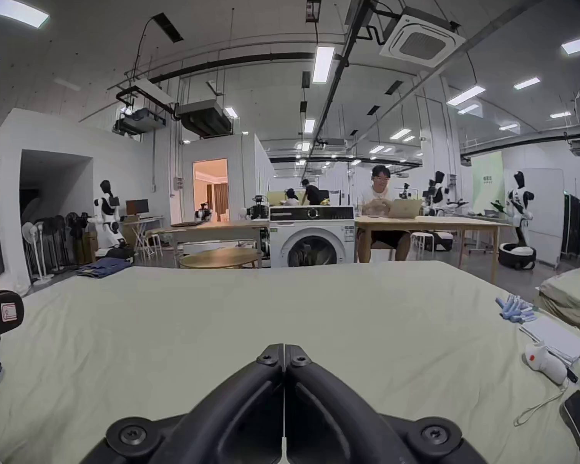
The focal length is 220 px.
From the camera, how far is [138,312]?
0.512 metres

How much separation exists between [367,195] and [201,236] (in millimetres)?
1666

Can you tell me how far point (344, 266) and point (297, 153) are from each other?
331.32 inches

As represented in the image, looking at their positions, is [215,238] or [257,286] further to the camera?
[215,238]

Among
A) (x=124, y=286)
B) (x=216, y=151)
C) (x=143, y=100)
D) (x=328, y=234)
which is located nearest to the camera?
(x=124, y=286)

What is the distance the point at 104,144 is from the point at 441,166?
29.628 ft

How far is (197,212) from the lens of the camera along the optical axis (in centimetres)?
347.0

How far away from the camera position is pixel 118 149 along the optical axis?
420.8 cm

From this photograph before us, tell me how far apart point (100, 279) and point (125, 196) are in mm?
5159

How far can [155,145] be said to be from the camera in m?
5.302

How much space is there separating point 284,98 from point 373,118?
12.964 feet

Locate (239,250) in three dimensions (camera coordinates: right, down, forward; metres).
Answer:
(-0.512, 0.180, 2.150)

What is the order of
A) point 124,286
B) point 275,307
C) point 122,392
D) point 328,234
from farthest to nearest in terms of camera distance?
point 328,234 > point 124,286 > point 275,307 > point 122,392

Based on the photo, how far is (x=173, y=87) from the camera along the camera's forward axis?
4.887 metres

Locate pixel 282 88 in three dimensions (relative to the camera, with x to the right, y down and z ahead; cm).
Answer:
(-21.9, -523.1, 689.5)

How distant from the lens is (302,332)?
0.456 meters

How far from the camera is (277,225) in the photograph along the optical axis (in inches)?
57.43

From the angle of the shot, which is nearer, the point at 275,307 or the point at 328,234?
the point at 275,307

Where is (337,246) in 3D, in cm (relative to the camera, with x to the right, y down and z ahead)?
(32.6, 9.7, 148.8)

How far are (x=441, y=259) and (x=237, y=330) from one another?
378.2cm

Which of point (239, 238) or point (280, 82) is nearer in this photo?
point (239, 238)

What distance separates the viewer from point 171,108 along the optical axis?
4.735 m

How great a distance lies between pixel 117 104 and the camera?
4.083 m
